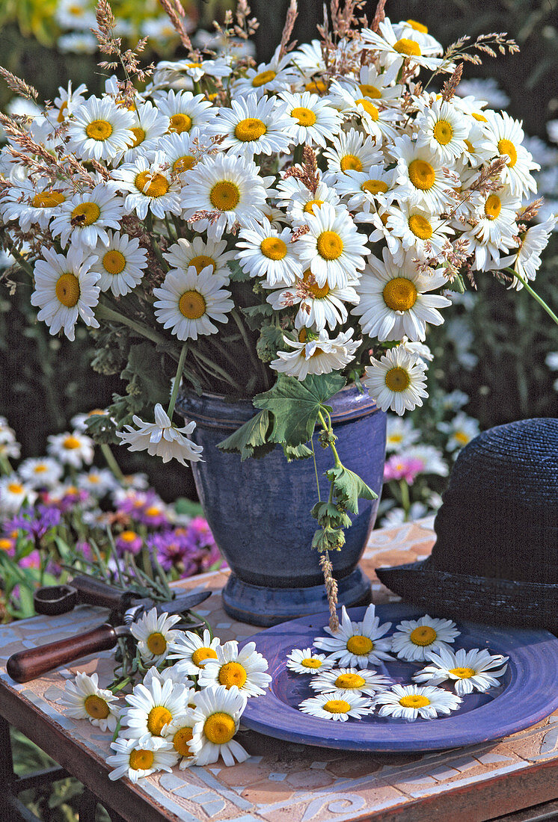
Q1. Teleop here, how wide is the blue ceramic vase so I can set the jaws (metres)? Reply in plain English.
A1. I'd say 0.191m.

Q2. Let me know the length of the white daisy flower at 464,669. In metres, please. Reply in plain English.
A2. Around 0.071m long.

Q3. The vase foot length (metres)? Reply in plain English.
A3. About 0.131m, I think.

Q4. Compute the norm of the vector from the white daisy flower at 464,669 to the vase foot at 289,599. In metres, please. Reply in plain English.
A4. ~0.183m

